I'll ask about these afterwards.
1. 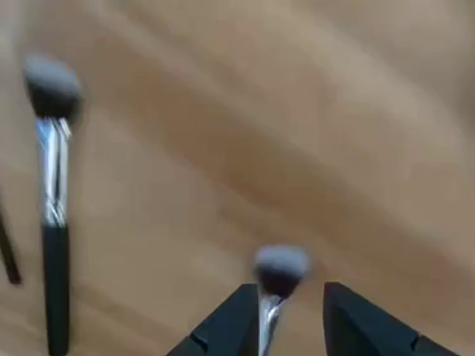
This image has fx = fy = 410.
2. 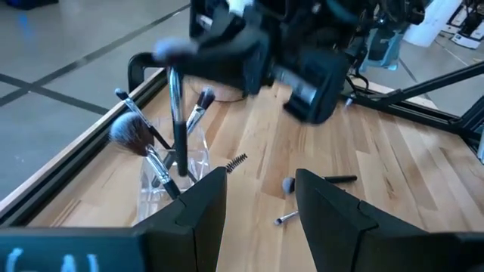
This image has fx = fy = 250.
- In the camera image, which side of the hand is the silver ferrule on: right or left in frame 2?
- Left
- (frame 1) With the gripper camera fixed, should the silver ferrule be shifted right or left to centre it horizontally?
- Right
